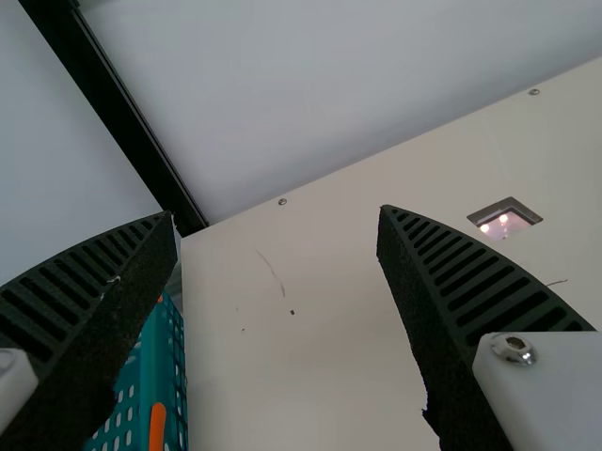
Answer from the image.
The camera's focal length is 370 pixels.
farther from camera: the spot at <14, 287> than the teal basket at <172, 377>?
No.
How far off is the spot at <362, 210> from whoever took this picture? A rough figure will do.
53 centimeters.
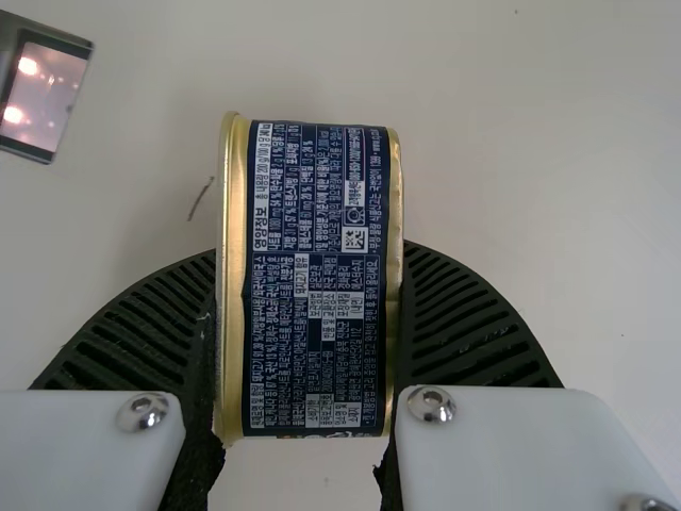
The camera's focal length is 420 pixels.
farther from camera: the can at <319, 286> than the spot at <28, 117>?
No.
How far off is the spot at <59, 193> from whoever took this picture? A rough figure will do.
20 centimeters.
